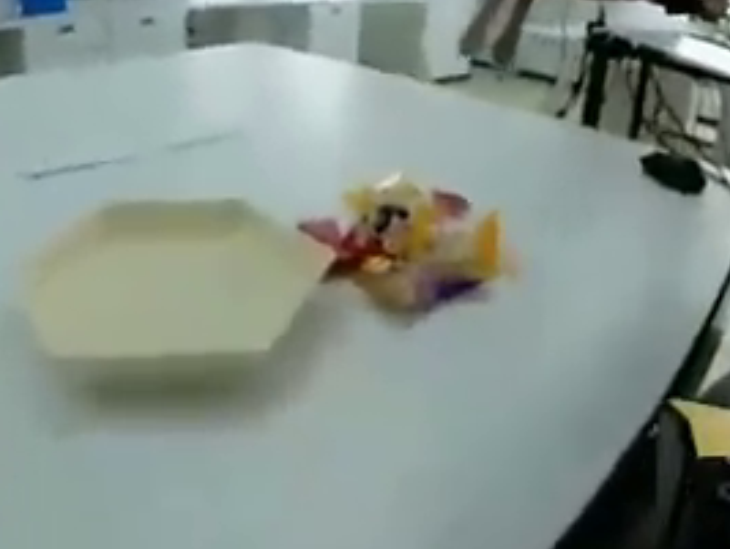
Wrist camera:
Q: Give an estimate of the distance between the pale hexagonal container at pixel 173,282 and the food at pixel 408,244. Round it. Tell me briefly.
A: About 18 cm apart.
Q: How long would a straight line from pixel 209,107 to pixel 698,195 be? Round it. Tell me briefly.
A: Approximately 70 cm.
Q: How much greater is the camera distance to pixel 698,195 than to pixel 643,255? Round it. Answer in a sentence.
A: My estimate is 14 cm.
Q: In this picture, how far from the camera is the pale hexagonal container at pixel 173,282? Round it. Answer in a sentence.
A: I'd say 39 cm.
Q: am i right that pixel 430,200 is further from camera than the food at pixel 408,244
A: yes
